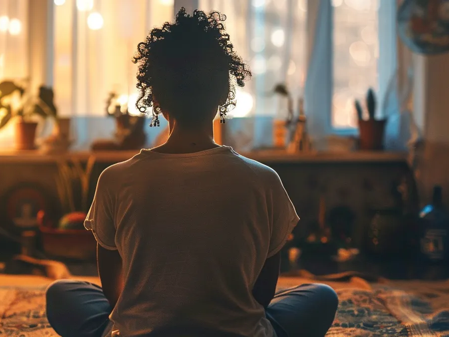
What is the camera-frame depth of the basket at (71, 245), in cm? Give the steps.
Edge pixels: (41, 242), (96, 246)
Physical size across the line of sight ≈ 24.0 cm
Apparent size = √((96 - 41)² + (246 - 242)²) = 55 px
Focal length ≈ 760 px
Distance = focal length × physical size / apparent size = 760 × 24.0 / 55 = 331.6 cm
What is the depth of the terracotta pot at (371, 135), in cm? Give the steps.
Edge pixels: (372, 119), (372, 150)
Physical size across the line of sight ≈ 15.0 cm
Apparent size = 150 - 119 = 31 px
Distance = focal length × physical size / apparent size = 760 × 15.0 / 31 = 367.7 cm
